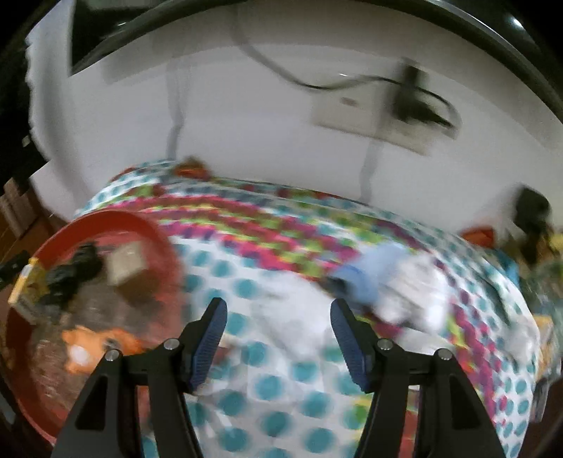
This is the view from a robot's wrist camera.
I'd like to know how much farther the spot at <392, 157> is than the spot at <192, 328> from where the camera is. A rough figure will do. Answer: 182 millimeters
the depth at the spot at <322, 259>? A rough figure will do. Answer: 252 millimeters
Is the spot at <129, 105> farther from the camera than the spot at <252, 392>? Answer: yes
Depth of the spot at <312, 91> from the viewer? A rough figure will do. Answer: 238 millimeters
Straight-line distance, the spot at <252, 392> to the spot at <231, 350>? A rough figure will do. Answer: 44 millimeters
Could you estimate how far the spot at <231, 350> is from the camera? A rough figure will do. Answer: 174 millimeters
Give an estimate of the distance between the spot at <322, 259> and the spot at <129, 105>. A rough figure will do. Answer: 505 millimeters
